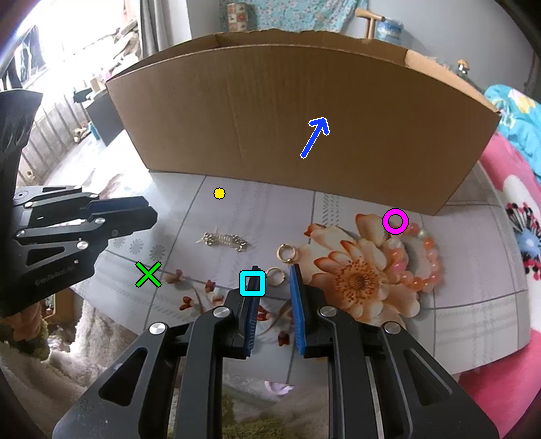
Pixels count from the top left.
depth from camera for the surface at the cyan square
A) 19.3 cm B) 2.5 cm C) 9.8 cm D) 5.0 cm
C)
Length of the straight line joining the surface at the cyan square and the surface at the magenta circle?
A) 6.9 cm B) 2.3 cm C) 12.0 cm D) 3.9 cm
C)
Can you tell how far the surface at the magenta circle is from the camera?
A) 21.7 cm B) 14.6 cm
B)
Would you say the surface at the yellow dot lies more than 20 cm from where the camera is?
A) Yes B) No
B)
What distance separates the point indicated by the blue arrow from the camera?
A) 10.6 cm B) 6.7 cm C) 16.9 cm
A)
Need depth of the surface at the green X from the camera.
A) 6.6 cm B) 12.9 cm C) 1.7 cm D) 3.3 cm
B)
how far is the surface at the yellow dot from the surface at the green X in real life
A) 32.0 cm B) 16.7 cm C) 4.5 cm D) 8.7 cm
D)
